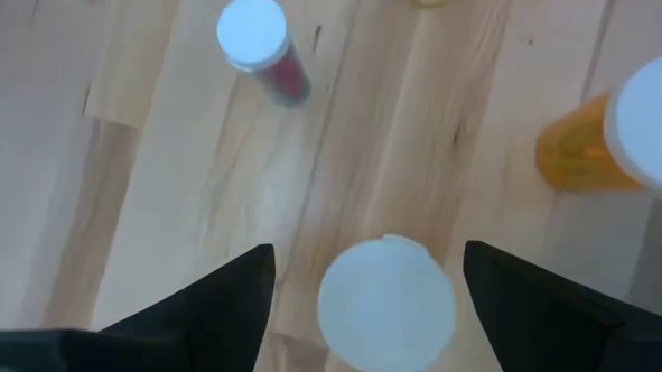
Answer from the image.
The distance between the lens and the spot at x=381, y=307 is 11.8 cm.
From the lens, the wide white-capped bottle near x=387, y=307 is about 11.8 cm away.
Looking through the camera, the spot at x=53, y=63 is about 21.3 cm away.
